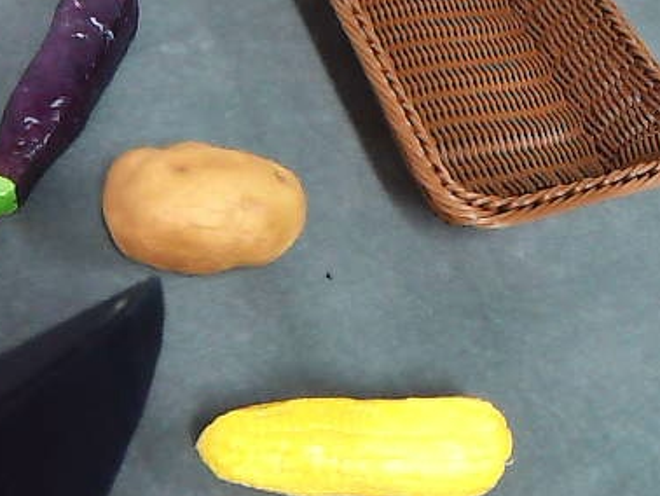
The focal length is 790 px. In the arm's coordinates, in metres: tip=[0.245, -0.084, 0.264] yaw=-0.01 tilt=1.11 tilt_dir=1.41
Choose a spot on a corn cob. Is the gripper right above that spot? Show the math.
Corn cob: at (355, 451)
Spot straight below the gripper: below the image
Error right in the image ≈ 0.030 m
Error up in the image ≈ 0.053 m
Image right, in the arm's axes = (cos(yaw), sin(yaw)) = (cos(-0.01), sin(-0.01)) = (1.000, -0.010)
Image up, in the arm's axes = (-sin(yaw), cos(yaw)) = (0.010, 1.000)
Move = error right × image right + error up × image up = 0.030 × (1.000, -0.010) + 0.053 × (0.010, 1.000) = (0.031, 0.053) m
Goal = tip + move = (0.245, -0.084) + (0.031, 0.053) = (0.276, -0.031) m
Length of the move = √(0.031² + 0.053²) = 0.061 m
Lined up (within 0.02 m)? 0.061 ≥ 0.02, so no
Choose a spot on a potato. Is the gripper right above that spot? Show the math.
Potato: at (205, 210)
Spot straight below the gripper: below the image
Error right in the image ≈ -0.048 m
Error up in the image ≈ 0.145 m
Image right, in the arm's axes = (cos(yaw), sin(yaw)) = (cos(-0.01), sin(-0.01)) = (1.000, -0.010)
Image up, in the arm's axes = (-sin(yaw), cos(yaw)) = (0.010, 1.000)
Move = error right × image right + error up × image up = -0.048 × (1.000, -0.010) + 0.145 × (0.010, 1.000) = (-0.047, 0.145) m
Goal = tip + move = (0.245, -0.084) + (-0.047, 0.145) = (0.198, 0.061) m
Length of the move = √((-0.047)² + 0.145²) = 0.152 m
Lined up (within 0.02 m)? 0.152 ≥ 0.02, so no
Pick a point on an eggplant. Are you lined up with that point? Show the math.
Eggplant: at (51, 98)
Spot straight below the gripper: below the image
Error right in the image ≈ -0.131 m
Error up in the image ≈ 0.203 m
Image right, in the arm's axes = (cos(yaw), sin(yaw)) = (cos(-0.01), sin(-0.01)) = (1.000, -0.010)
Image up, in the arm's axes = (-sin(yaw), cos(yaw)) = (0.010, 1.000)
Move = error right × image right + error up × image up = -0.131 × (1.000, -0.010) + 0.203 × (0.010, 1.000) = (-0.129, 0.204) m
Goal = tip + move = (0.245, -0.084) + (-0.129, 0.204) = (0.116, 0.120) m
Length of the move = √((-0.129)² + 0.204²) = 0.241 m
Lined up (within 0.02 m)? 0.241 ≥ 0.02, so no
